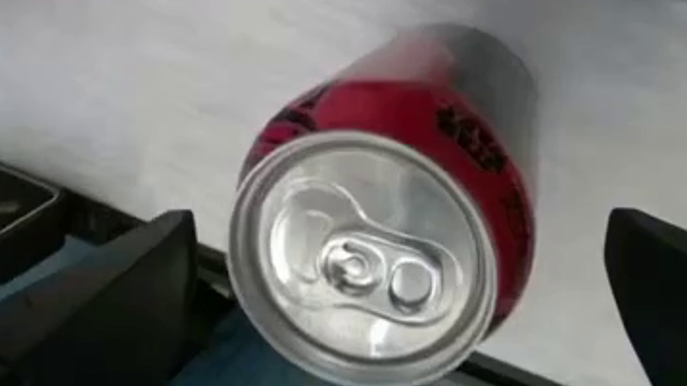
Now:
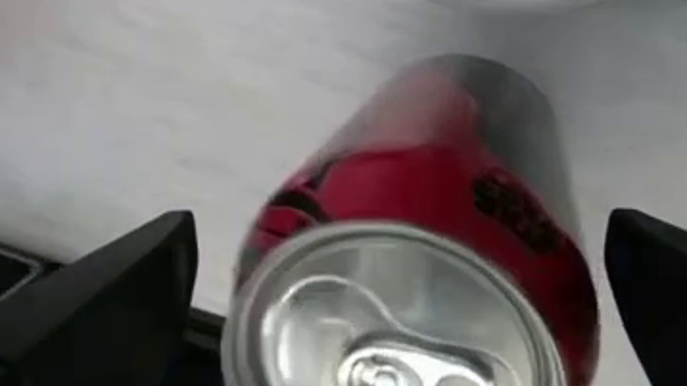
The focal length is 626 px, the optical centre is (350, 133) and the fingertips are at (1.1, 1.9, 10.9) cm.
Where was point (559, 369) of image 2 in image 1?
[492, 265]
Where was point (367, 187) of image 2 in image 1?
[352, 107]
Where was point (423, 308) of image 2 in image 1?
[389, 206]
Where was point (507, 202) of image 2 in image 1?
[464, 128]
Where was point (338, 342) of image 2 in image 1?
[319, 232]
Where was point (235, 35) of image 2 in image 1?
out of view
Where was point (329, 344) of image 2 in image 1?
[311, 233]
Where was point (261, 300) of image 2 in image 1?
[259, 191]
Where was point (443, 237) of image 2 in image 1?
[408, 147]
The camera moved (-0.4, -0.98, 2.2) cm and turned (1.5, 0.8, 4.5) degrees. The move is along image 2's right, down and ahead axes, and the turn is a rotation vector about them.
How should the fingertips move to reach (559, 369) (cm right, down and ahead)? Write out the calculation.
Match in image 1: (492, 265)
Lens distortion: small
With the camera's turn undone = (492, 265) rotated by (-1.5, -0.8, -4.5) degrees = (494, 270)
Shift in y = 270 − 369 = -99 px
Pixels from centre = 270 − 133 = 137 px
Depth = (focal length × move down − pixels from centre × move ahead) ÷ shift = (626 × (-0.98) − 137 × 2.2) ÷ (-99) = (-613.48 − 301.4) ÷ (-99) = -914.88 ÷ (-99) = 9.2 cm
Right of the camera = (x − centre x) × depth ÷ focal length = (559 − 350) × 9.2 ÷ 626 = 3.1 cm
Down from the camera = (y − centre y) × depth ÷ focal length = (369 − 133) × 9.2 ÷ 626 = 3.5 cm
From the fingertips = (right, down, depth) − fingertips = (3.1, 3.5, 9.2) − (1.1, 1.9, 10.9) = (2.0, 1.6, -1.7) cm
Between the fingers? maybe
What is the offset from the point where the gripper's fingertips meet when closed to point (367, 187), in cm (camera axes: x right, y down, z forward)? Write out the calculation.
Match in image 1: (352, 107)
Lens distortion: small
With the camera's turn undone = (352, 107) rotated by (-1.5, -0.8, -4.5) degrees = (342, 124)
Shift in y = 124 − 187 = -63 px
Pixels from centre = 124 − 133 = -9 px
Depth = (focal length × move down − pixels from centre × move ahead) ÷ shift = (626 × (-0.98) − (-9) × 2.2) ÷ (-63) = (-613.48 − (-19.8)) ÷ (-63) = -593.68 ÷ (-63) = 9.4 cm
Right of the camera = (x − centre x) × depth ÷ focal length = (367 − 350) × 9.4 ÷ 626 = 0.3 cm
Down from the camera = (y − centre y) × depth ÷ focal length = (187 − 133) × 9.4 ÷ 626 = 0.8 cm
From the fingertips = (right, down, depth) − fingertips = (0.3, 0.8, 9.4) − (1.1, 1.9, 10.9) = (-0.8, -1.1, -1.5) cm
Between the fingers? maybe
